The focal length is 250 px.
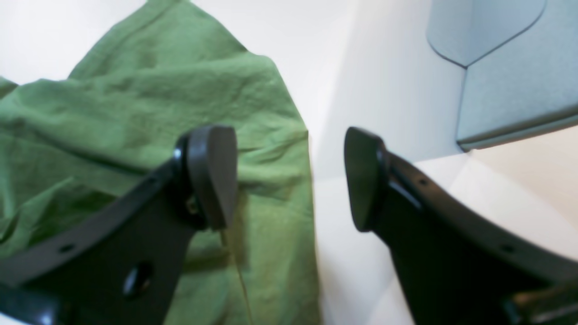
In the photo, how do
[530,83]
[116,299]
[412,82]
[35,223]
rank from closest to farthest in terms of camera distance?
[116,299] < [35,223] < [530,83] < [412,82]

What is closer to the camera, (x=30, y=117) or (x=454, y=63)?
(x=30, y=117)

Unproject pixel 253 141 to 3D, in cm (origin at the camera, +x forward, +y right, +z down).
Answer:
(21.3, -3.1, -1.8)

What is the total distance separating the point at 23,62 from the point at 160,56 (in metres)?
0.102

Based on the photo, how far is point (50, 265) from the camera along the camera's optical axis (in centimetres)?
4.6

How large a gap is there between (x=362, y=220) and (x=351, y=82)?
0.209 metres

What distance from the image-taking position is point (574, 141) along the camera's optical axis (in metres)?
0.343

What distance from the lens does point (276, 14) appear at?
0.259m

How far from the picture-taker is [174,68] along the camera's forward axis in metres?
0.201

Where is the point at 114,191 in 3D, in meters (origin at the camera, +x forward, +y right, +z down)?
(0.187, -0.134, 0.022)

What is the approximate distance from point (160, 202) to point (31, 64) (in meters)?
0.226

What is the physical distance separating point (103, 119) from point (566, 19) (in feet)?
1.277

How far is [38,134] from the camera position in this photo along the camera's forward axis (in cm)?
18.0

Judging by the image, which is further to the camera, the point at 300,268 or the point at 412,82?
the point at 412,82

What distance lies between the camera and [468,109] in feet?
0.927

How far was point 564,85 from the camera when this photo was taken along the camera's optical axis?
193 mm

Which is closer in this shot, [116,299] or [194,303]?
[116,299]

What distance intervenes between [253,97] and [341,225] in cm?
14.3

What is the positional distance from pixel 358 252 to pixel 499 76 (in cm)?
23.3

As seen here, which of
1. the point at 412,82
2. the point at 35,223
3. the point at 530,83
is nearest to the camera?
the point at 35,223

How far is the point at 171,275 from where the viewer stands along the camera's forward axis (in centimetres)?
8.0

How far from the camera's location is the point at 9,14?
196 millimetres

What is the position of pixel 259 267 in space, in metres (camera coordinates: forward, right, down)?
(0.207, -0.025, 0.088)
